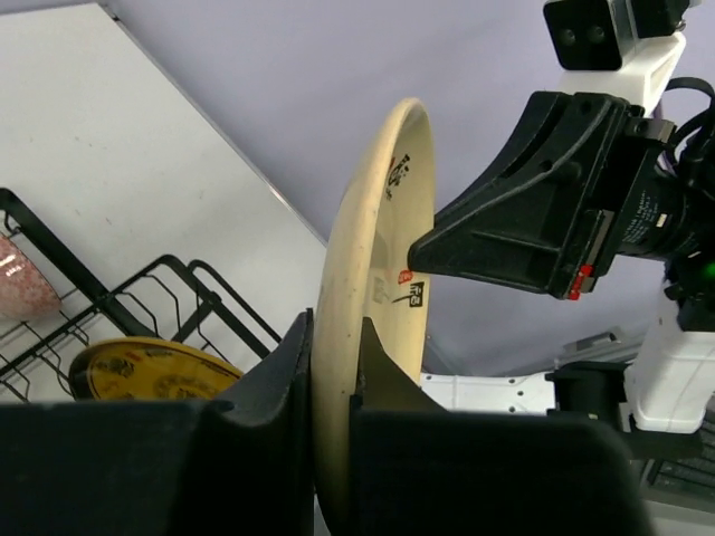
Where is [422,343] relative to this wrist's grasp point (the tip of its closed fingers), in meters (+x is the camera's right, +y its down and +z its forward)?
(0.041, 0.020, 0.078)

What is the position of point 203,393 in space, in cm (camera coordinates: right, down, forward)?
(-10.2, 8.3, 29.3)

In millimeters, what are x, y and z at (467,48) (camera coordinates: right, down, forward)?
(148, -295, 575)

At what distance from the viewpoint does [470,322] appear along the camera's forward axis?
0.845 m

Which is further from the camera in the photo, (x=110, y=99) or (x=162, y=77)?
(x=162, y=77)

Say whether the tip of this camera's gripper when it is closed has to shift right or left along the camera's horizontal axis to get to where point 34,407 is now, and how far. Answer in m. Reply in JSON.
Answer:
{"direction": "left", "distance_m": 0.019}

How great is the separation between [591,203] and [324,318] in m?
0.179

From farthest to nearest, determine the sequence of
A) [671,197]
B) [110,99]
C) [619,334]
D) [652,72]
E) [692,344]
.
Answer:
[619,334] → [110,99] → [692,344] → [671,197] → [652,72]

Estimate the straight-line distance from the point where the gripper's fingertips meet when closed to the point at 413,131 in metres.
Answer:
0.075

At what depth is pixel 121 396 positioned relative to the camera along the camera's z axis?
307 mm

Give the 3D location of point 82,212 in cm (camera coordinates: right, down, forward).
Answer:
(-36.3, -7.7, 57.4)

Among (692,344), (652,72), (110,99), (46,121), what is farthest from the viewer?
(110,99)

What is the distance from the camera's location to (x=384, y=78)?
0.645 meters

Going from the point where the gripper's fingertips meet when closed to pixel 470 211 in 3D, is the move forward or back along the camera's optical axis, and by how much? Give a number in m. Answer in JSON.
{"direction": "forward", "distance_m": 0.064}

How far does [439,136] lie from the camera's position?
659 mm

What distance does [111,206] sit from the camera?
1.972ft

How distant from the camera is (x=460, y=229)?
21.3cm

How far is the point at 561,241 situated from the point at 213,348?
503 mm

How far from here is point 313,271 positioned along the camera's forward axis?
0.775 m

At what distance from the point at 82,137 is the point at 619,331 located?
88.2 centimetres

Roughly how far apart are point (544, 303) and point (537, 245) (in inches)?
22.91

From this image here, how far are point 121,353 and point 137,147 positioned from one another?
1.622 feet

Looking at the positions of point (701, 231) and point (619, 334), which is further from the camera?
point (619, 334)

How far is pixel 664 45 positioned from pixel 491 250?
5.28 inches

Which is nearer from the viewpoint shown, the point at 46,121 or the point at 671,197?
the point at 671,197

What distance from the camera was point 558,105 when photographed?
226 mm

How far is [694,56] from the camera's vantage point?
1.650 feet
